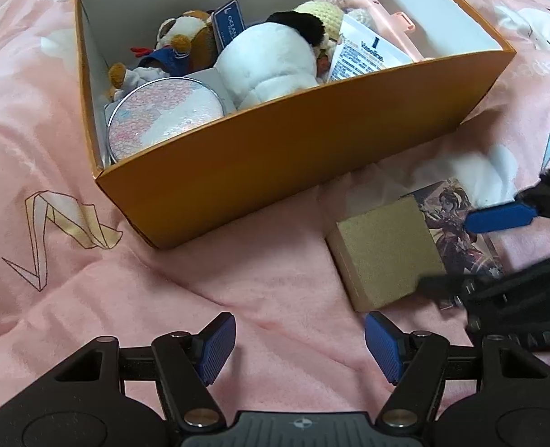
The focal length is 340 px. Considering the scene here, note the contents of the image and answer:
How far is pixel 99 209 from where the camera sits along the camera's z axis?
23.0cm

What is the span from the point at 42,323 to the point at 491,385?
0.697 ft

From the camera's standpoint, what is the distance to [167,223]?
0.199 meters

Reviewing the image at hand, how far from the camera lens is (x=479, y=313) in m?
0.134

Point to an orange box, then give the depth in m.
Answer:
[281,172], 0.214 m

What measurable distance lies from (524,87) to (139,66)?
32.8 cm

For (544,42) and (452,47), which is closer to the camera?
(452,47)

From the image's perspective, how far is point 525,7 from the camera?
0.326m

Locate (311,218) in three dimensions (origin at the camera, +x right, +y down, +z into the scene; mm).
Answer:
(26, -4, 242)

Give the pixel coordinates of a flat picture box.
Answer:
(449, 213)

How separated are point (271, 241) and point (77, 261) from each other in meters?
0.137

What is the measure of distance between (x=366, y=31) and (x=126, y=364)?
210 millimetres

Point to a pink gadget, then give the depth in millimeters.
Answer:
[383, 18], 245 millimeters

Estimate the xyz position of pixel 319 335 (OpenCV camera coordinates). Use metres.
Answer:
(0.027, 0.070, 0.201)

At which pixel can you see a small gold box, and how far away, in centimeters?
(384, 253), 19.5 centimeters

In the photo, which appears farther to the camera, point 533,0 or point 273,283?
point 533,0

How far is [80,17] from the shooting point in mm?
190

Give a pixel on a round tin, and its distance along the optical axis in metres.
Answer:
(164,116), 0.177 metres

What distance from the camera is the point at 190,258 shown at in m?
0.228

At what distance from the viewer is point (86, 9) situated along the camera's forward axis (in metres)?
0.216

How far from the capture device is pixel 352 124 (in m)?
0.198

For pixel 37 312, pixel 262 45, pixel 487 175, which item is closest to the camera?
pixel 37 312
